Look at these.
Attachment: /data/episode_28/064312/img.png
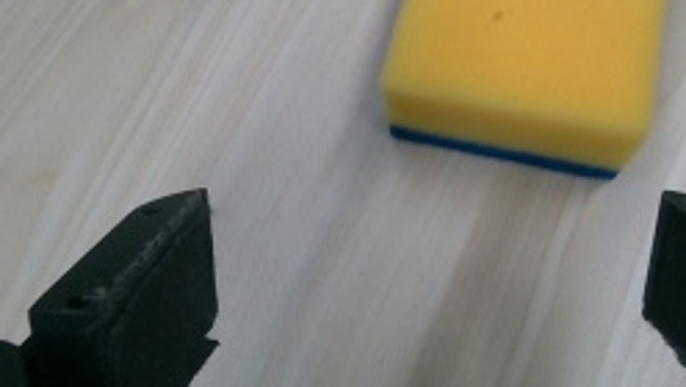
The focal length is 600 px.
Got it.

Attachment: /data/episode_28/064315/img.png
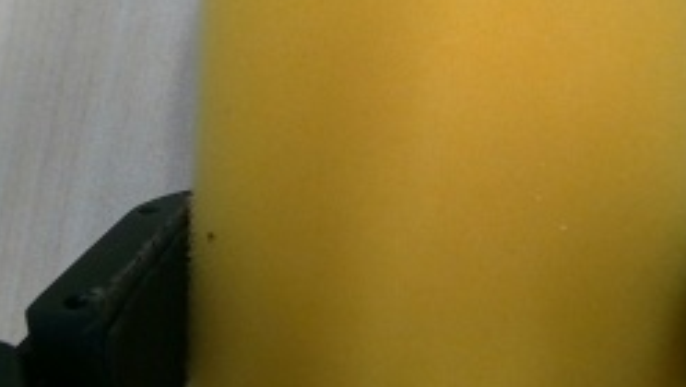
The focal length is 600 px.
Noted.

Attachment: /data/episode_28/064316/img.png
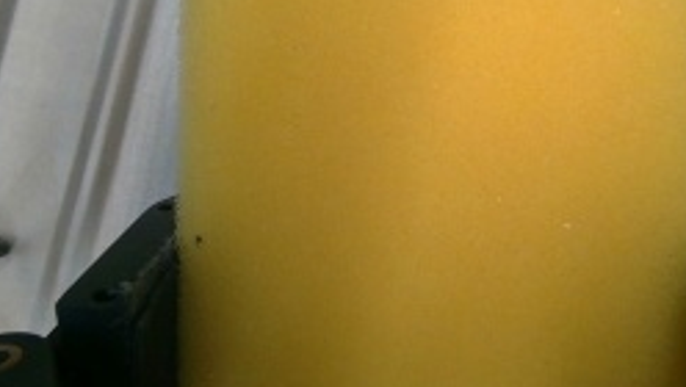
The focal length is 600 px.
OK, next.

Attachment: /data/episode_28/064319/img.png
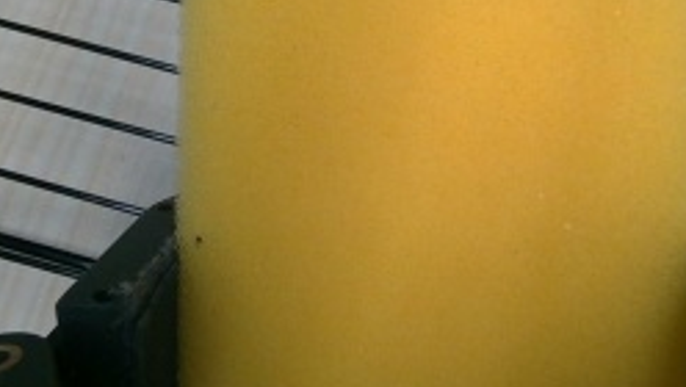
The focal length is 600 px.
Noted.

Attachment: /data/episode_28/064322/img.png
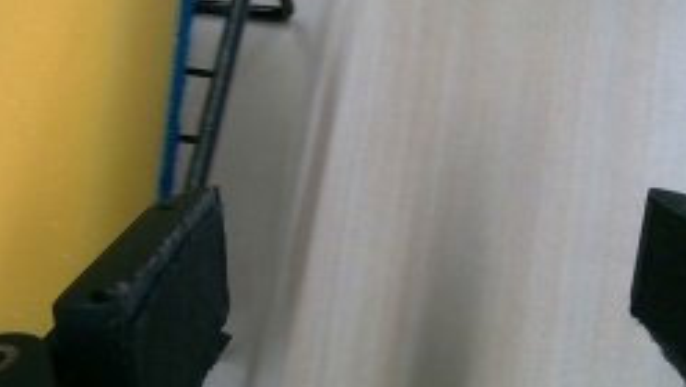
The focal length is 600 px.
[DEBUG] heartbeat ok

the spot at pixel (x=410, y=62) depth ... 0.185 m
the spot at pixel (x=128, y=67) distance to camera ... 0.129 m
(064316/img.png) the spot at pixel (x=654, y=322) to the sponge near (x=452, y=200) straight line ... 0.031 m
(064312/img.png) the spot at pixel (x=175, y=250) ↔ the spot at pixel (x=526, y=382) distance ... 0.115 m
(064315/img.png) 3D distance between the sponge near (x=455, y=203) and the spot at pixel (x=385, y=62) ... 0.019 m
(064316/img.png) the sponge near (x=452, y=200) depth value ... 0.072 m
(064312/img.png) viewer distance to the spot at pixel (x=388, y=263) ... 0.177 m
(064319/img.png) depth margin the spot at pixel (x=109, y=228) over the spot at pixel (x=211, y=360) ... 0.098 m
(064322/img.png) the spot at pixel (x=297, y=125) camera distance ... 0.184 m
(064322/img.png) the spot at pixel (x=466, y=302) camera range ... 0.166 m
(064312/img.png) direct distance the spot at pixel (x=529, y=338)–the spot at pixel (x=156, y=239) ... 0.118 m
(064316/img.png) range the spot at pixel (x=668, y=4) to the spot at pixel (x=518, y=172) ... 0.027 m
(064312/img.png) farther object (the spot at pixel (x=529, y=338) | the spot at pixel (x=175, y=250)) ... the spot at pixel (x=529, y=338)
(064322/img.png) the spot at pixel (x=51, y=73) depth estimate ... 0.125 m
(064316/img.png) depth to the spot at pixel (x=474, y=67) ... 0.070 m
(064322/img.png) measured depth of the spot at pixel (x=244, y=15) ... 0.146 m
